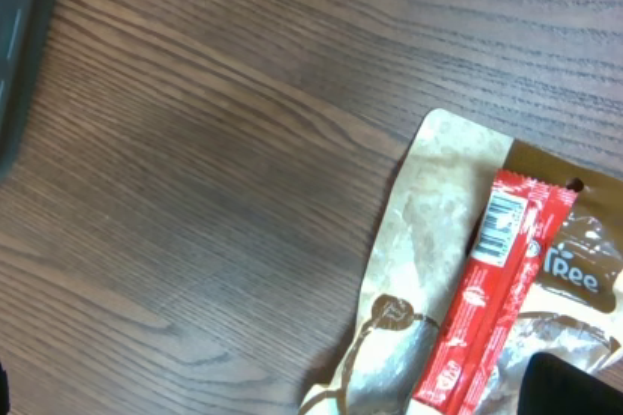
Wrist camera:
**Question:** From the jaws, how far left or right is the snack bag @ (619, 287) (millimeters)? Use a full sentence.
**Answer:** The left/right gap between the gripper fingers and the snack bag @ (619, 287) measures 172mm to the right.

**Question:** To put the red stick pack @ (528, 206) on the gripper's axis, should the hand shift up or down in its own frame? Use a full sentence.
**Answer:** For pointing at the red stick pack @ (528, 206), the required vertical shift in the gripper's own frame is down.

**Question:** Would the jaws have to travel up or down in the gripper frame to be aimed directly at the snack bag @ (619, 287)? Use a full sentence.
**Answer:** To aim directly at the snack bag @ (619, 287), the end effector must shift, in its own frame, down.

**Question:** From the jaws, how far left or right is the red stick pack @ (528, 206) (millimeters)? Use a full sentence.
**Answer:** The left/right gap between the gripper fingers and the red stick pack @ (528, 206) measures 122mm to the right.

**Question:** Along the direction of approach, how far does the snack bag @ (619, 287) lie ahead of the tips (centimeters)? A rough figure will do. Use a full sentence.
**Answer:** In the pointing direction, the distance still to close between the jaws and the snack bag @ (619, 287) is 12cm.

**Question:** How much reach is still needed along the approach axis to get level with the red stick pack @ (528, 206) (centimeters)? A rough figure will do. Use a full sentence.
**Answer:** Measured along the approach axis, the fingertips are short of the red stick pack @ (528, 206) by 12cm.

